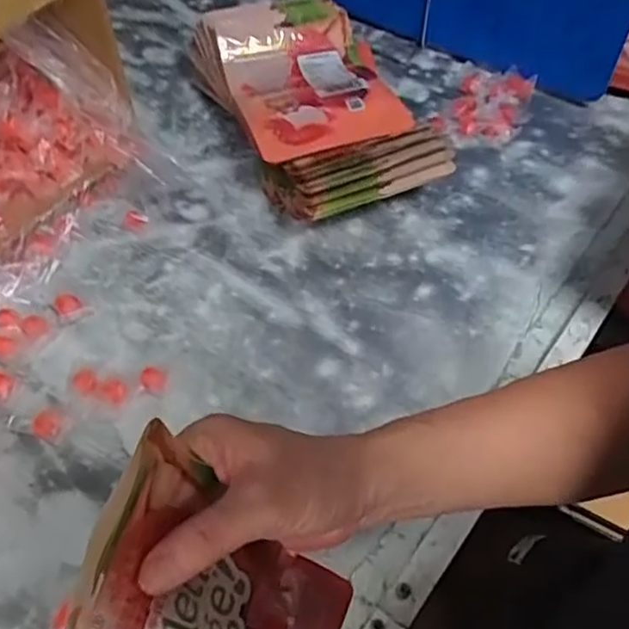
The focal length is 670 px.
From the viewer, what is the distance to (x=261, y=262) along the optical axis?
0.657 m

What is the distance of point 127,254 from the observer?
0.669 m

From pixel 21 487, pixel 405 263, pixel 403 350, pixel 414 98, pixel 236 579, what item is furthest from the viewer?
pixel 414 98

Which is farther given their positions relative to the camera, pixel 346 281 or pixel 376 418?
pixel 346 281

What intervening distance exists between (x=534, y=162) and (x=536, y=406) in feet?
1.425

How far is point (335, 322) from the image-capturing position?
0.618 m

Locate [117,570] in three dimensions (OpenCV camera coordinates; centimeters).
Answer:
(-8.0, 10.4, 27.6)

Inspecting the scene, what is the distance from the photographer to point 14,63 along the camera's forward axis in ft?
2.124

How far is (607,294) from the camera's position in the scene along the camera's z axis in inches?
24.66

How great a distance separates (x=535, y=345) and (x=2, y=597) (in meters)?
0.470

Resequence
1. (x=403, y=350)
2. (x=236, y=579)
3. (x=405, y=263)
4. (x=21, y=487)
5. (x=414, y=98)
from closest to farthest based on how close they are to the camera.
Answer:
(x=236, y=579)
(x=21, y=487)
(x=403, y=350)
(x=405, y=263)
(x=414, y=98)

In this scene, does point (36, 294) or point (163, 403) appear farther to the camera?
point (36, 294)

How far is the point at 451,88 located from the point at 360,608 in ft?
1.967

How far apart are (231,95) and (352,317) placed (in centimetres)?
28.7

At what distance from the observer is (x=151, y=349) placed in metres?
0.602

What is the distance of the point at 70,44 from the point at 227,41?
0.177m

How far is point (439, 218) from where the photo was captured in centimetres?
68.7

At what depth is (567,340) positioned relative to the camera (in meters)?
0.599

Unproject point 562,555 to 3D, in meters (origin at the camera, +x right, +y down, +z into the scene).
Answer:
(0.201, 0.195, 0.545)

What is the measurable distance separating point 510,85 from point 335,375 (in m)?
0.438

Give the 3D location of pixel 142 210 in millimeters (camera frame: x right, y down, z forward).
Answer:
(-180, -109, 704)

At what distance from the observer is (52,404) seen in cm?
57.1

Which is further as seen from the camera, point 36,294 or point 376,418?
point 36,294
